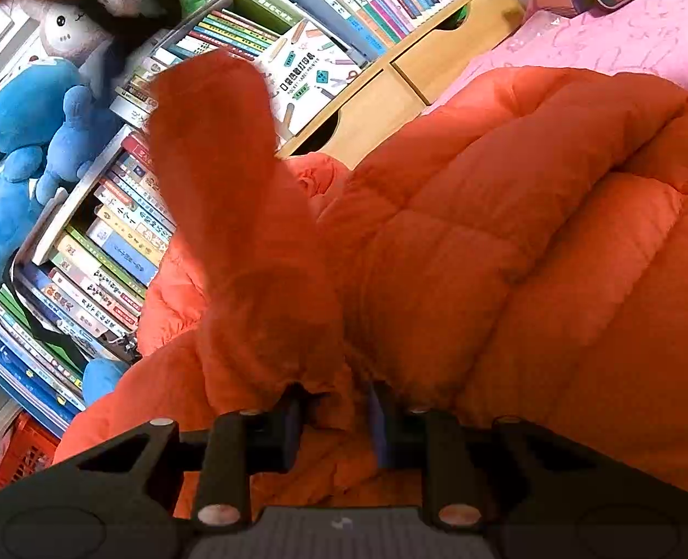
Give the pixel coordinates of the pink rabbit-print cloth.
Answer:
(670, 47)

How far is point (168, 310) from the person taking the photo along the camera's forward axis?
1.049 feet

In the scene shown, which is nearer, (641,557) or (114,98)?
(641,557)

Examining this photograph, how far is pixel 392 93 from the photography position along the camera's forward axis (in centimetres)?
43.3

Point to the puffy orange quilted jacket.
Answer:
(533, 249)

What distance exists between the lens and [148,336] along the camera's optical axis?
12.43 inches

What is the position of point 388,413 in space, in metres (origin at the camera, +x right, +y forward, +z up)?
(0.011, 0.099, -0.034)

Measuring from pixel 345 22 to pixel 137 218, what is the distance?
1.117 feet

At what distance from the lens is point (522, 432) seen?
3.20 inches

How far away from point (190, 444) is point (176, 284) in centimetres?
29.3

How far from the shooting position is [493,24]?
0.434 metres

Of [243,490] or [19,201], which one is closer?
[243,490]

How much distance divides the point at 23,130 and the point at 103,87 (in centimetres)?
11.7

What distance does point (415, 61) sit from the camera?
426mm

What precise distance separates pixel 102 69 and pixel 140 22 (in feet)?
0.298

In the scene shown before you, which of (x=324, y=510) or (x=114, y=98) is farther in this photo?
(x=114, y=98)

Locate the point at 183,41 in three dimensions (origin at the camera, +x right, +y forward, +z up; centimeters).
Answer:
(-20.1, 42.5, 30.2)

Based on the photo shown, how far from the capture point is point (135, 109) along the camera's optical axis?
425 millimetres

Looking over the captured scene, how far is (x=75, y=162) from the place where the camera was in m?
0.390
